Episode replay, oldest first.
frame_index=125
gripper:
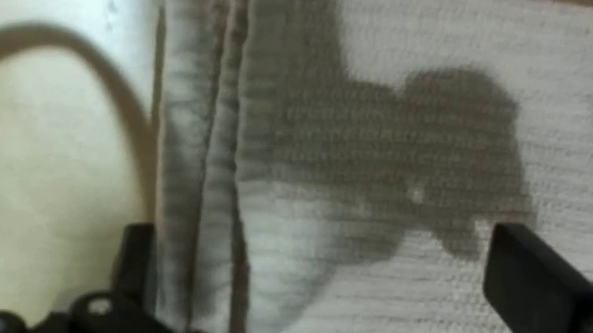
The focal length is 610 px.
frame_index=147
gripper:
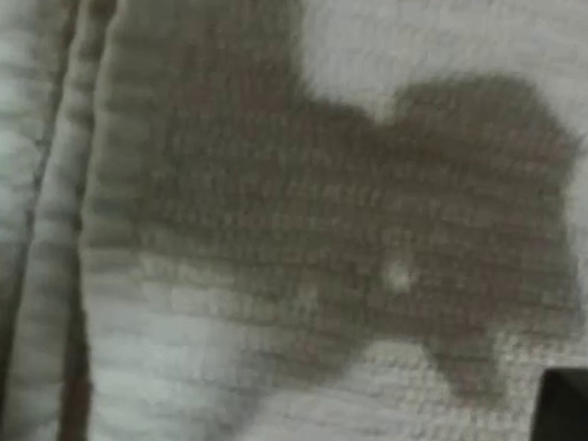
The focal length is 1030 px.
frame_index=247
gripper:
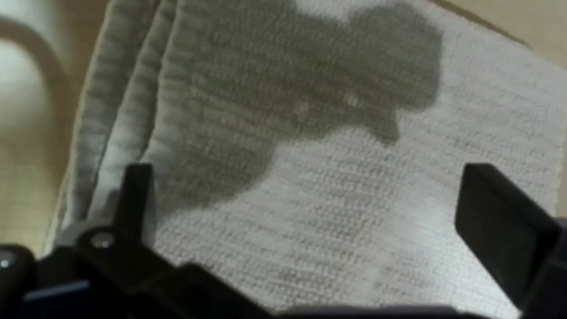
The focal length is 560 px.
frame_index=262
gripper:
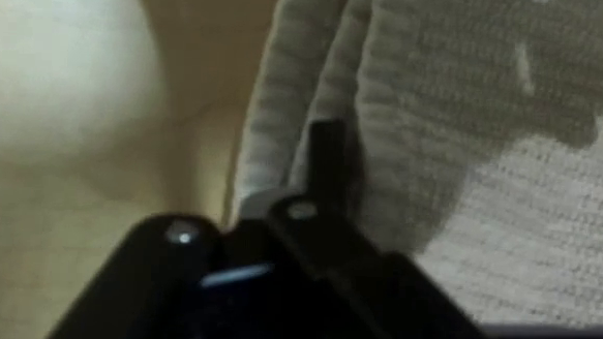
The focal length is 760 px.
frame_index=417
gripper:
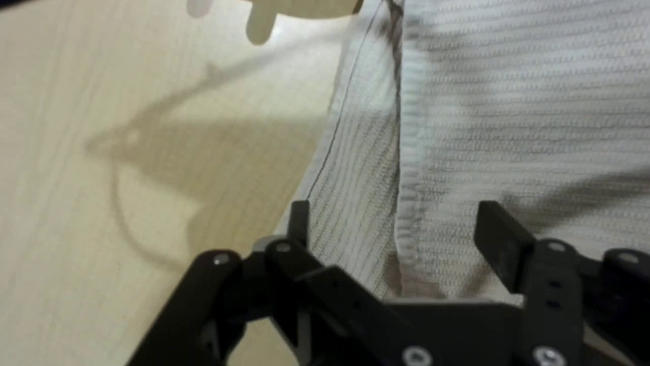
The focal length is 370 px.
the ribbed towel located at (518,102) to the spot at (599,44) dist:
4.4 centimetres
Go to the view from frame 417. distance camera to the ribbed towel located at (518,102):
19.4 centimetres
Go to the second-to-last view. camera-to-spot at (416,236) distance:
17.5 centimetres
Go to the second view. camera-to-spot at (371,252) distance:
19.1 centimetres
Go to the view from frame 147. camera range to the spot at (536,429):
17.0 centimetres
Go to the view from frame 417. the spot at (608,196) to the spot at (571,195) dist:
1.6 centimetres
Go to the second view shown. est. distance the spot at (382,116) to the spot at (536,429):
6.0 centimetres
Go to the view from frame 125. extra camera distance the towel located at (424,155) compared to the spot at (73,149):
2.5 centimetres
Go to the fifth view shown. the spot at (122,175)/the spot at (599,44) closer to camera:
The spot at (599,44)
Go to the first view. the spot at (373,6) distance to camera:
18.0 centimetres
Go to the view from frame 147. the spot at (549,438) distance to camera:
16.6 centimetres
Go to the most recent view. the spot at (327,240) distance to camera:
22.5 centimetres
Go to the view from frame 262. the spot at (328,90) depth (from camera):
17.0 centimetres
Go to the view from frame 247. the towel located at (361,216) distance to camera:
20.5 centimetres
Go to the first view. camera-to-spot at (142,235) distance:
14.3 centimetres
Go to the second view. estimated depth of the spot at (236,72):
18.0 centimetres
